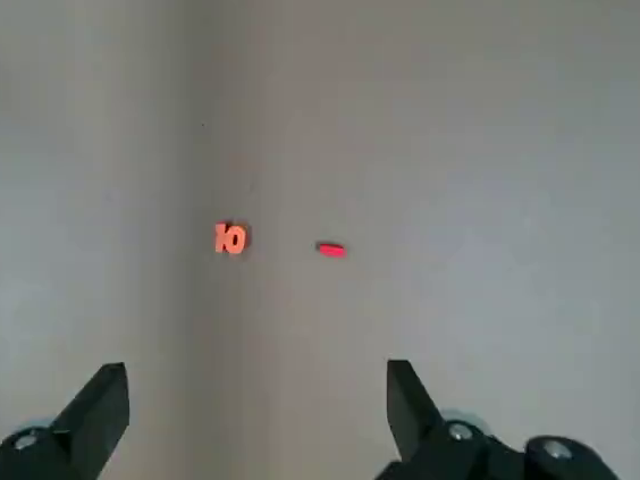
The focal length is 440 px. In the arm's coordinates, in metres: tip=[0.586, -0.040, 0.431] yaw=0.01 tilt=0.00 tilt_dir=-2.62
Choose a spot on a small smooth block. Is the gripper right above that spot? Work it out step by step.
Small smooth block: pixel (229, 235)
Where the gripper would land: (281, 212)
Offset right in the picture ~ -0.067 m
Offset up in the picture ~ -0.028 m
Picture right, in the arm's axes = (cos(yaw), sin(yaw)) = (cos(0.01), sin(0.01)) = (1.000, 0.010)
Picture up, in the arm's axes = (-sin(yaw), cos(yaw)) = (-0.010, 1.000)
Move = offset right * picture right + offset up * picture up = -0.067 * (1.000, 0.010) + (-0.028) * (-0.010, 1.000) = (-0.067, -0.029) m
Target = tip + move = (0.586, -0.040) + (-0.067, -0.029) = (0.519, -0.069) m
Distance to move = sqrt((-0.067)**2 + (-0.029)**2) = 0.073 m
Lined up (within 0.02 m)? 0.073 >= 0.02, so no
